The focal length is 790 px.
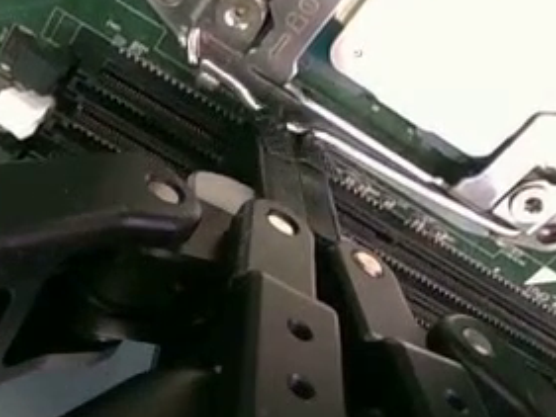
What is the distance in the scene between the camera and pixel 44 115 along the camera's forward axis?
139 millimetres

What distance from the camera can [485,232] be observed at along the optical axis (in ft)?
0.554

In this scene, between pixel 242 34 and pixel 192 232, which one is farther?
pixel 242 34

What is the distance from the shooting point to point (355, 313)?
111mm

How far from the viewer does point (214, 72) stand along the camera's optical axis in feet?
0.476

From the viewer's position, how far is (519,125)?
5.84 inches

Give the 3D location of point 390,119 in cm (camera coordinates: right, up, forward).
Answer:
(2.1, 1.7, 15.2)

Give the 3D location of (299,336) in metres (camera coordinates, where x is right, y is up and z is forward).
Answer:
(0.002, -0.015, 0.094)

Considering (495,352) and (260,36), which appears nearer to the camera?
(495,352)

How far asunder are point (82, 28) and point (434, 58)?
65mm

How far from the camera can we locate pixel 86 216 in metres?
0.096

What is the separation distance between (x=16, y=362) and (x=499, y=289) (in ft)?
0.375

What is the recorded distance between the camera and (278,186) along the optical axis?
134 mm

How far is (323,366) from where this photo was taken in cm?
8.9

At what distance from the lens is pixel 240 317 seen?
0.302 feet

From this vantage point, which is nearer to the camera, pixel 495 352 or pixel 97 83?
pixel 495 352

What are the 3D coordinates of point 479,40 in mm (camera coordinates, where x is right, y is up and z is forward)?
(34, 29, 137)

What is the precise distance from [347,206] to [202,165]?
0.031 meters

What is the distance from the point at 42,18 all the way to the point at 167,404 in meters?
0.090

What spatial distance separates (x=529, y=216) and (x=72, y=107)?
0.092m
